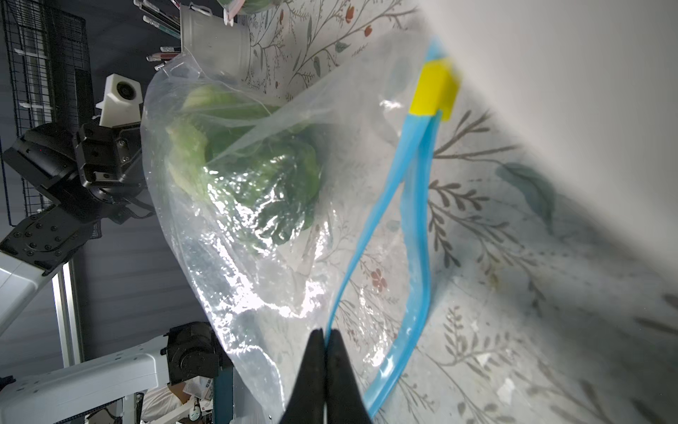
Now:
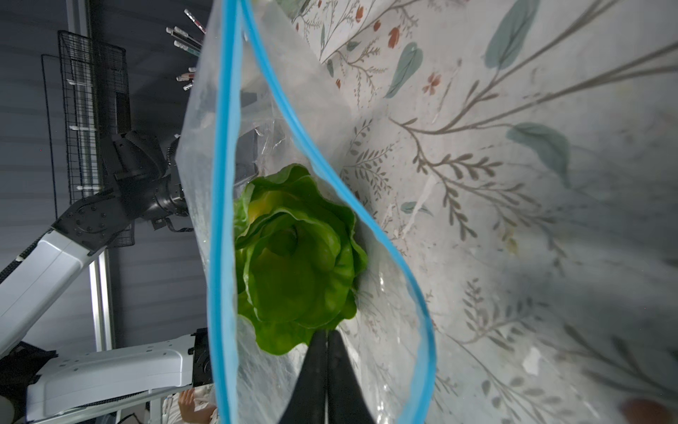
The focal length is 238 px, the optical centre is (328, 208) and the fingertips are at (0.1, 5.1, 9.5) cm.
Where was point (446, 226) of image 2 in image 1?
[430, 251]
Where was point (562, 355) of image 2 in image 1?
[534, 389]
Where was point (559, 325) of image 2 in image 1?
[534, 362]
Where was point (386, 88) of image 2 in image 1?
[376, 100]
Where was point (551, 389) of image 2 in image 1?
[521, 419]
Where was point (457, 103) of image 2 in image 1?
[447, 130]
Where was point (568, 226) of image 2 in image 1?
[548, 271]
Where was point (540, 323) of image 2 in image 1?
[516, 357]
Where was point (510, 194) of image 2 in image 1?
[495, 231]
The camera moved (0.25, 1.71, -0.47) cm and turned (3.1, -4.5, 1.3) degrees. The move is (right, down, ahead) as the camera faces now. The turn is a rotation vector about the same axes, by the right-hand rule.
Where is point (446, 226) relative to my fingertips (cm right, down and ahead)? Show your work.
In image 1: (430, 251)
Lens distortion: small
Corrected for the turn = (430, 251) rotated by (-3.1, 4.5, -1.3) degrees = (455, 264)
Disparity in y = 264 - 226 = 38 px
Pixels from centre = 264 - 208 = 56 px
Depth = (focal length * move down - pixels from centre * move ahead) / disparity = (238 * 1.71 - 56 * (-0.47)) / 38 = (406.98 - (-26.32)) / 38 = 433.3 / 38 = 11.4 cm
Right of the camera = (x - centre x) * depth / focal length = (446 - 328) * 11.4 / 238 = 5.7 cm
Down from the camera = (y - centre y) * depth / focal length = (226 - 208) * 11.4 / 238 = 0.9 cm
From the fingertips = (right, down, depth) - fingertips = (5.7, 0.9, 11.4) - (0.1, 5.1, 9.5) = (5.6, -4.2, 1.9) cm
If I closed now, would that point be between the fingertips? no
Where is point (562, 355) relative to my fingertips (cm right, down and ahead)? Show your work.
In image 1: (534, 389)
Lens distortion: small
Corrected for the turn = (534, 389) rotated by (-3.1, 4.5, -1.3) degrees = (585, 420)
Disparity in y = 420 - 355 = 65 px
Pixels from centre = 420 - 208 = 212 px
Depth = (focal length * move down - pixels from centre * move ahead) / disparity = (238 * 1.71 - 212 * (-0.47)) / 65 = (406.98 - (-99.64)) / 65 = 506.62 / 65 = 7.8 cm
Right of the camera ~ 7.7 cm
Down from the camera ~ 4.5 cm
From the fingertips = (right, down, depth) - fingertips = (7.7, 4.5, 7.8) - (0.1, 5.1, 9.5) = (7.6, -0.6, -1.7) cm
If I closed now, would that point be between the fingertips? no
